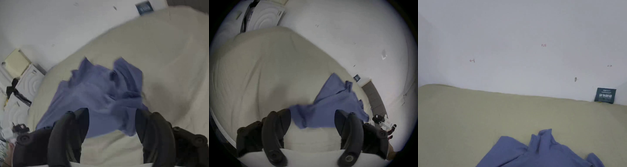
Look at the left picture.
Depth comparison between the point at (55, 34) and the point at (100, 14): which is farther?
The point at (55, 34).
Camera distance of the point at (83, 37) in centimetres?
92.0 cm.
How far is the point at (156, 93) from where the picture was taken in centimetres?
20.3 cm.
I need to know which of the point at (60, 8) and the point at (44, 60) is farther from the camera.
The point at (44, 60).
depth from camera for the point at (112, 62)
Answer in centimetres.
39.2 cm.
